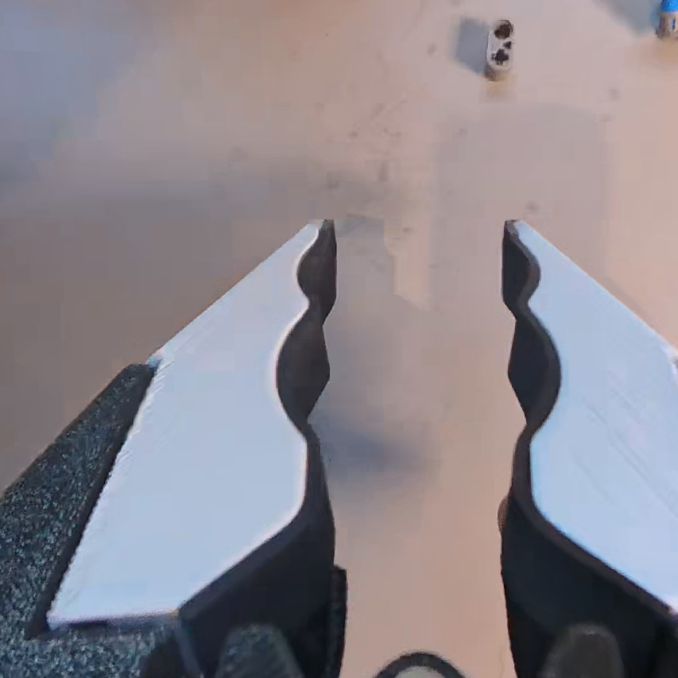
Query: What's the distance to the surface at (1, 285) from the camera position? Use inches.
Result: ~7.8 in
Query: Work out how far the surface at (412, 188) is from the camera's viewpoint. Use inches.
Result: ~7.0 in
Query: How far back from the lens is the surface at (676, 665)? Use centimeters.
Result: ~6.0 cm
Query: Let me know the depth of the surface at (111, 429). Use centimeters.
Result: ~8.8 cm
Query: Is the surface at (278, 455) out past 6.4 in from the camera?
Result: nope
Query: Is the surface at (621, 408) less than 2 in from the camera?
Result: nope
